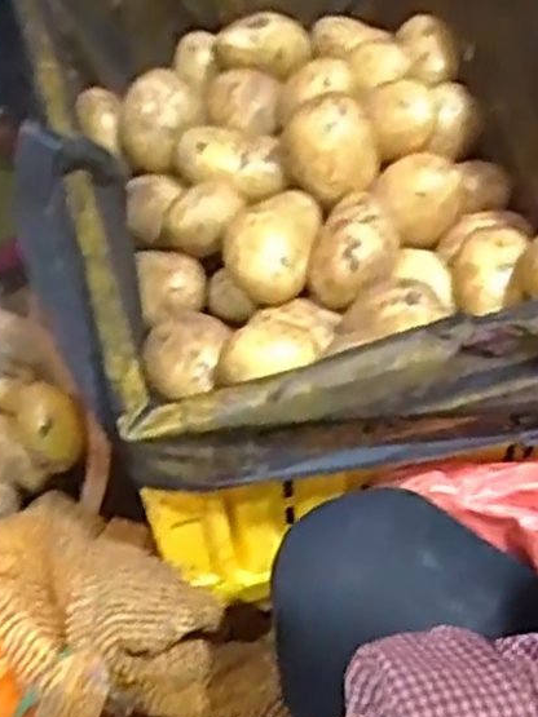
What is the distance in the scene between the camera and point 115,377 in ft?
1.56

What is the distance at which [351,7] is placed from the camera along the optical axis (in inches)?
37.28

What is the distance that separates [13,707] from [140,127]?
1.705 ft

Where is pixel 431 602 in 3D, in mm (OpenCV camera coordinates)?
(76, 114, 398)

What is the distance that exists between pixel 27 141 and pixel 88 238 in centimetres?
6.9

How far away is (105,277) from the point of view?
20.70 inches

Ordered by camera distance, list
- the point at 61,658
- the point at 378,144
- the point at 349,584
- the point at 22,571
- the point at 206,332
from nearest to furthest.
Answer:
the point at 349,584, the point at 61,658, the point at 22,571, the point at 206,332, the point at 378,144

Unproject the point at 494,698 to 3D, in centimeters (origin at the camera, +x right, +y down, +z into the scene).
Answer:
(7.4, 11.1, 27.4)

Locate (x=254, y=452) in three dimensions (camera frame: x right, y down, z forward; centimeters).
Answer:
(-0.8, 5.4, 48.7)

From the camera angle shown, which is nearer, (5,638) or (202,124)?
(5,638)

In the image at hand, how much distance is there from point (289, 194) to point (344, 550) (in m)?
0.40

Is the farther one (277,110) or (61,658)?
(277,110)

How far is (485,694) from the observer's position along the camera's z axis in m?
0.28

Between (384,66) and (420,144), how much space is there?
115 mm

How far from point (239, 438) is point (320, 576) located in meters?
0.10

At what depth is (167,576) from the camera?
53.4 cm

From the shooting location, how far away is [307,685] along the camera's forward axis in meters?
0.40

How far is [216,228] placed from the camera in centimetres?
75.0

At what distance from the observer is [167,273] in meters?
0.75

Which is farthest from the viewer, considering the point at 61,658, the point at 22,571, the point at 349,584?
the point at 22,571

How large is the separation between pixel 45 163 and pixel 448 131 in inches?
15.37

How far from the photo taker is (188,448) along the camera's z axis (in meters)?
0.47

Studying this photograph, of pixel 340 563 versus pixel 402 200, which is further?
pixel 402 200
